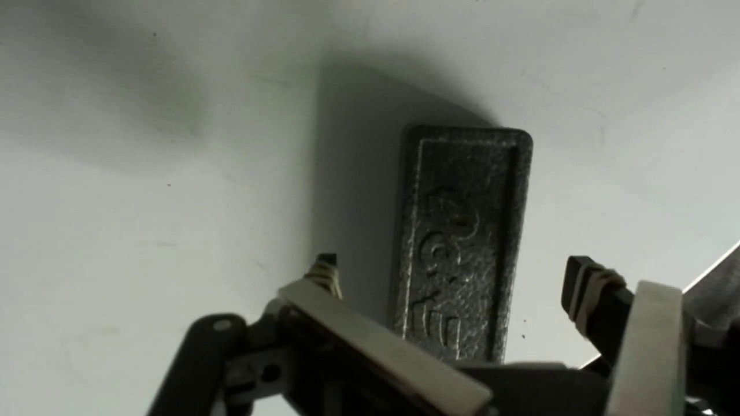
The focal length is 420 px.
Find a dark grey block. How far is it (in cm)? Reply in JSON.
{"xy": [466, 163], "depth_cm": 17.4}
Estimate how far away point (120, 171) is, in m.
0.202
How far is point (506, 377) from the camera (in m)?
0.091
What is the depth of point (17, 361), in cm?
22.8
